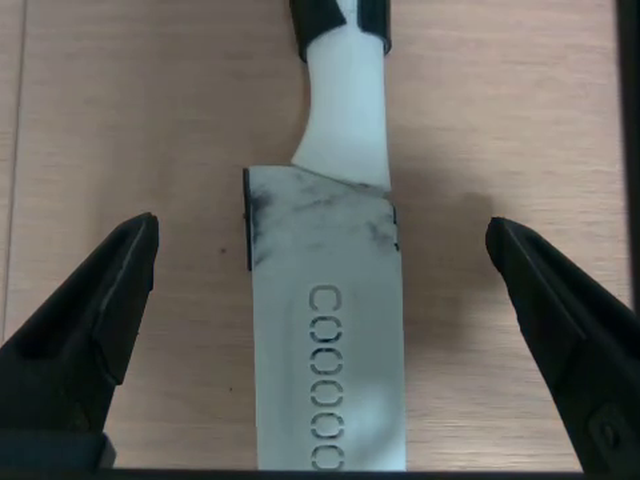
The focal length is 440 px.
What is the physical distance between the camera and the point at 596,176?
0.17 meters

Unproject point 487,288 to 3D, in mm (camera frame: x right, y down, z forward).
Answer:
(62, 18, 165)

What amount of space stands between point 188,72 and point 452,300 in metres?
0.13

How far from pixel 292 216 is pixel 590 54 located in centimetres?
13.6

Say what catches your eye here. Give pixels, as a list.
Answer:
- knife [328, 294]

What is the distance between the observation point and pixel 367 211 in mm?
131

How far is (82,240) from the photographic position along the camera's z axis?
0.15 m

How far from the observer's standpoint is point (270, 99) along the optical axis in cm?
16.8

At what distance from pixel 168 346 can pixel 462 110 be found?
140 millimetres

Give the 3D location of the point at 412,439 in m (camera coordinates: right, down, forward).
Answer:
(0.033, 0.071, 0.157)

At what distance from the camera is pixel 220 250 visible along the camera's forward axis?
15.9cm

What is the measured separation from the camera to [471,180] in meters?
0.17

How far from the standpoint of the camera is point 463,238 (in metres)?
0.17

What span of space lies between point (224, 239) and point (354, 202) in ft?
0.18

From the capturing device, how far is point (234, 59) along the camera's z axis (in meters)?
0.17
